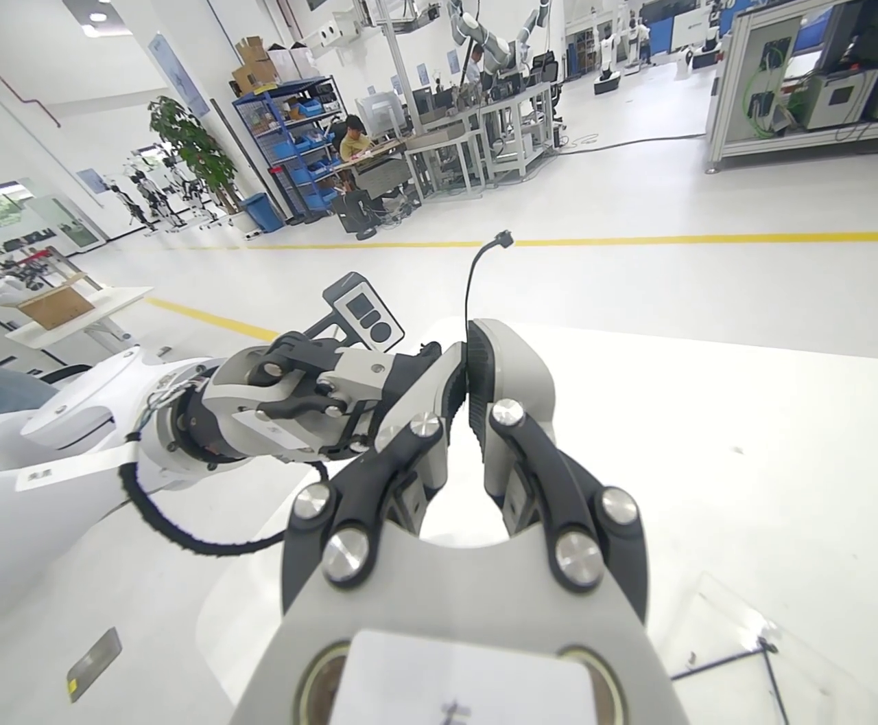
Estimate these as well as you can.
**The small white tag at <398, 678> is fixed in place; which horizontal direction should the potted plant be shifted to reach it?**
right

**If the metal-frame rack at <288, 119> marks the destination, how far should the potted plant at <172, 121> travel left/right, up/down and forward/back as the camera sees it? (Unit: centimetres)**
right by 141.1 centimeters / up by 16.8 centimeters / forward by 20.1 centimeters

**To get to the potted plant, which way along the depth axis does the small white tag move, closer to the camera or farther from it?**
farther

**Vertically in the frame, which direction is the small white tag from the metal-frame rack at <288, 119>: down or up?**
down

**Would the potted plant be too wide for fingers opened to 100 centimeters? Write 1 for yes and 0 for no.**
0

